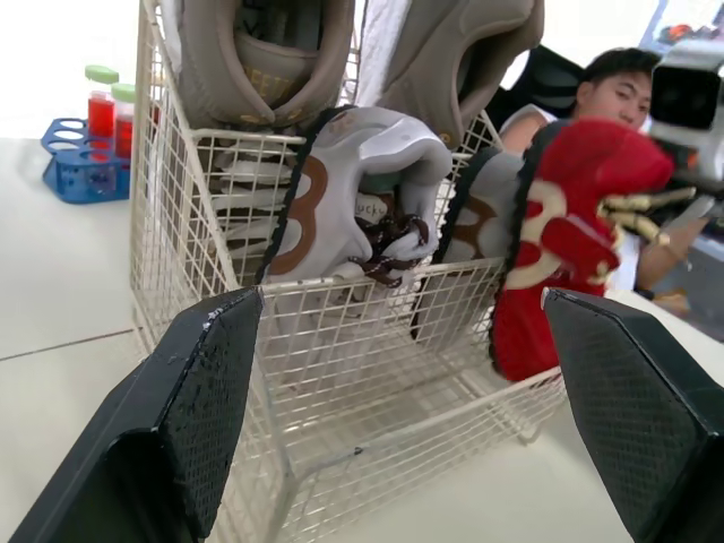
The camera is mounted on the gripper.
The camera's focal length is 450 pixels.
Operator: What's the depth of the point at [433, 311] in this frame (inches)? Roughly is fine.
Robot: 13 inches.
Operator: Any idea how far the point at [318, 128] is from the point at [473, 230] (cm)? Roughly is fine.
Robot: 13 centimeters.
